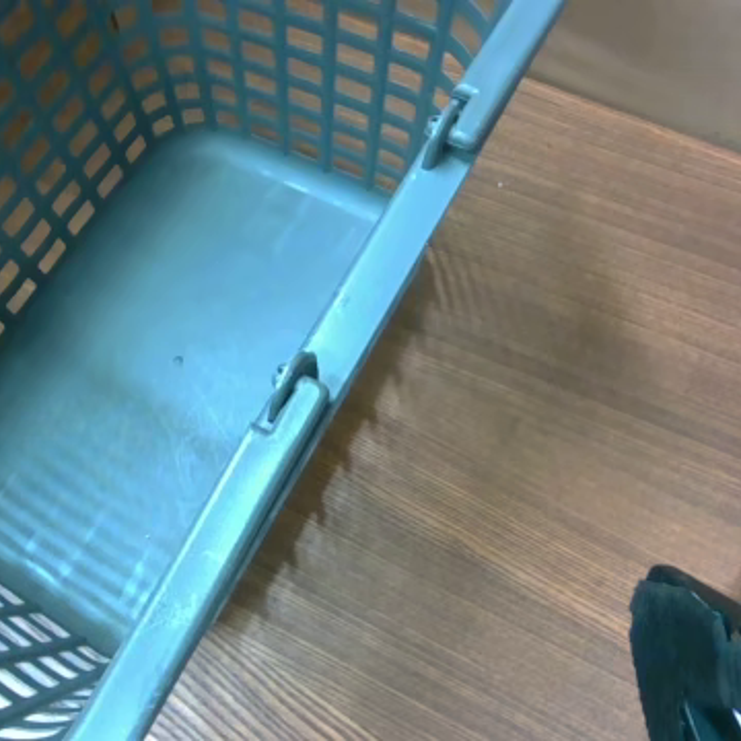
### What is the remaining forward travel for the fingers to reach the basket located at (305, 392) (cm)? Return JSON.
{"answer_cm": 8.4}

